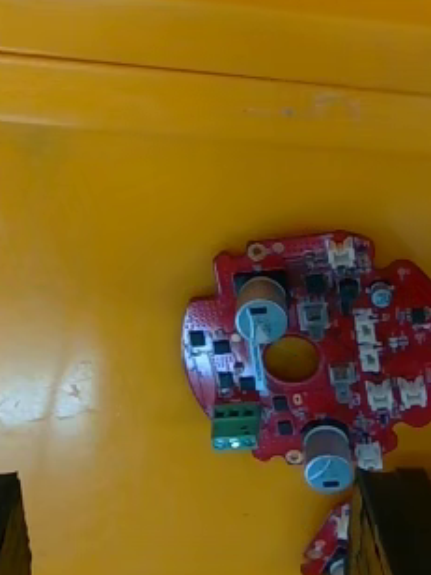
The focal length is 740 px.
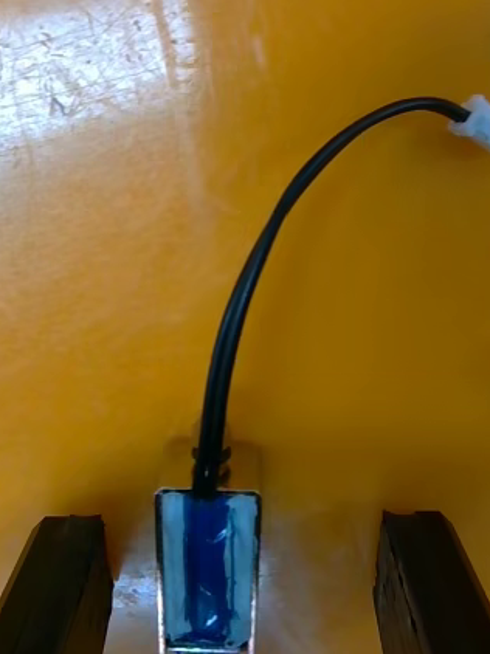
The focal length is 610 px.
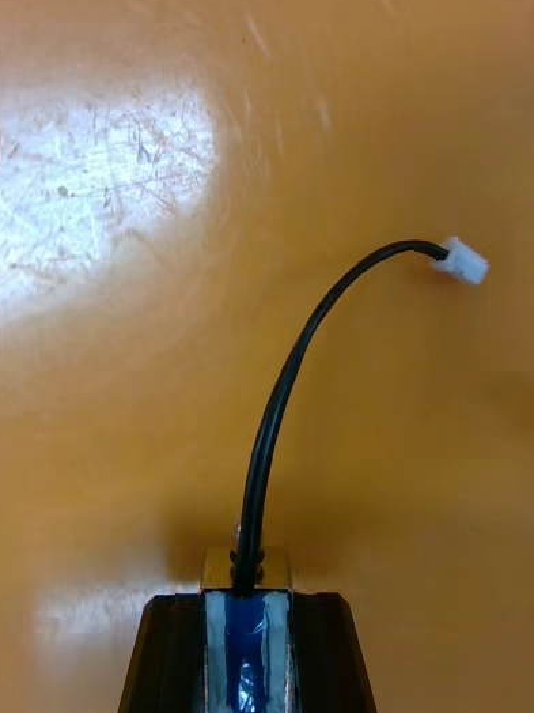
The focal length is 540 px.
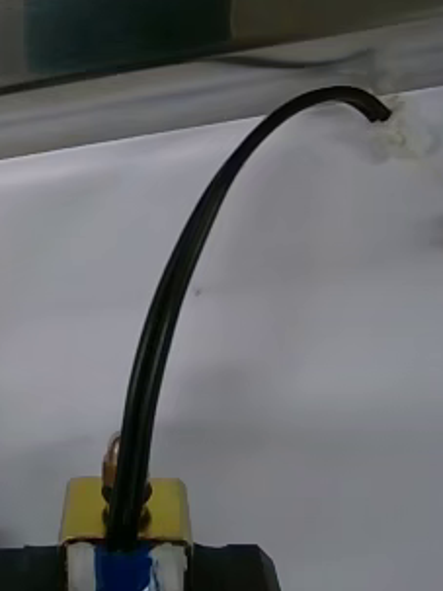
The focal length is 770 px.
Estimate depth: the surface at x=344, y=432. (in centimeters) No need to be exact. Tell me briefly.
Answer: The surface at x=344, y=432 sits about 13 centimeters away.
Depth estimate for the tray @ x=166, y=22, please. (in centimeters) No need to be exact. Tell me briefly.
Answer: 7 centimeters.
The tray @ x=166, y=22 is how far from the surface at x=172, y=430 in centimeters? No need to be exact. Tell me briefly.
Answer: The distance is about 7 centimeters.
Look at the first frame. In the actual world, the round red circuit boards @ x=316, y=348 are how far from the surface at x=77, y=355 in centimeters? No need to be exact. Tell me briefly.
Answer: Around 8 centimeters, point to point.
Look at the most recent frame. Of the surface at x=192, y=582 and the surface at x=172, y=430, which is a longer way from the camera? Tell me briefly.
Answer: Probably the surface at x=172, y=430.
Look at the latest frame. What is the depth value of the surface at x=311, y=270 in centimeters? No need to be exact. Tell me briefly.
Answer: About 12 centimeters from the camera.
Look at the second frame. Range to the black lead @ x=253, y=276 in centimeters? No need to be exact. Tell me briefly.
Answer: Somewhere near 9 centimeters.
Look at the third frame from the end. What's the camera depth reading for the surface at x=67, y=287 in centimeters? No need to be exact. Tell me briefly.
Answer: Its depth is about 10 centimeters.
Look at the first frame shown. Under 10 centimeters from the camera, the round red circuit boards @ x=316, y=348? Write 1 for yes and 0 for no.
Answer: 0
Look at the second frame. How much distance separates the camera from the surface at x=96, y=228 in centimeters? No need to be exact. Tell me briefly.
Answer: 9 centimeters from the camera.
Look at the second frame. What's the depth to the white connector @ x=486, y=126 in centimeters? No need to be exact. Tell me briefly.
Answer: It's about 8 centimeters away.
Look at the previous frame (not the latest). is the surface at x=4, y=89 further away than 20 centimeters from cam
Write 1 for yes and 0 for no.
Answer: 0
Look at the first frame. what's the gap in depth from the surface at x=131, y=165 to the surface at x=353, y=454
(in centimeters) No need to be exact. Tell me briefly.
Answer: Looks like 5 centimeters.
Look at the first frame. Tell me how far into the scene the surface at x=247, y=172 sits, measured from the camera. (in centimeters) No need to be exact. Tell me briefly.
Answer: I'd estimate 23 centimeters.
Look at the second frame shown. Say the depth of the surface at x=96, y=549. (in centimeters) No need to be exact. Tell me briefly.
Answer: Maybe 10 centimeters.
